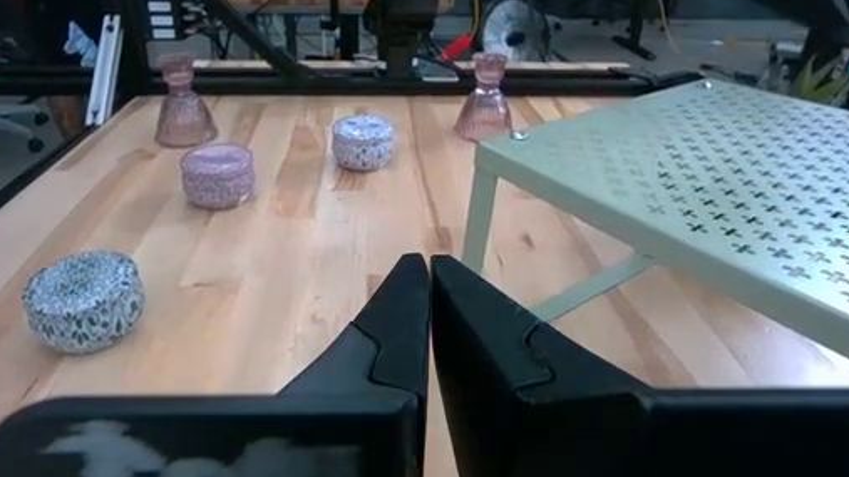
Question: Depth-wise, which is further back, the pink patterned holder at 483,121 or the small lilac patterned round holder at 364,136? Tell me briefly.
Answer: The pink patterned holder, it's more distant.

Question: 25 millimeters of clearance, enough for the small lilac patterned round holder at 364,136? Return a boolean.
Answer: false

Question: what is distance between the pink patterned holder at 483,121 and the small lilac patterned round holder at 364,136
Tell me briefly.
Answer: Straight line: 161 millimeters.

